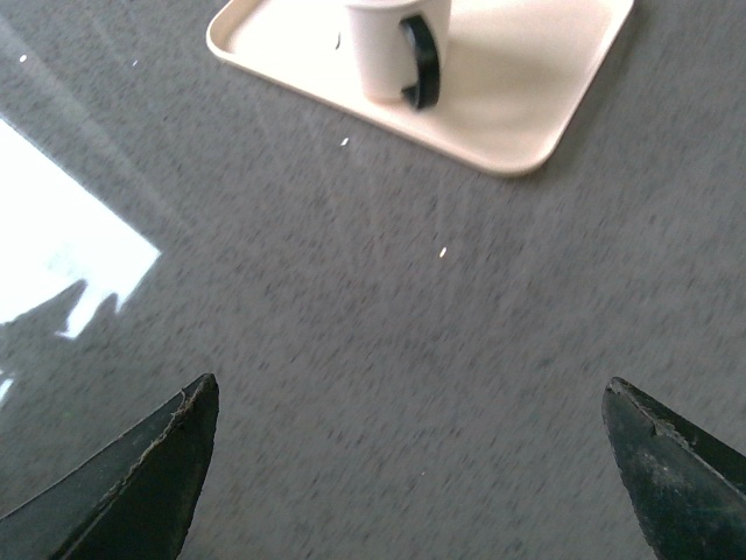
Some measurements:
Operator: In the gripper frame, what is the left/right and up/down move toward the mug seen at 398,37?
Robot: right: 0.006 meters and up: 0.060 meters
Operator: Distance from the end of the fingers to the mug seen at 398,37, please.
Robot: 0.251 meters
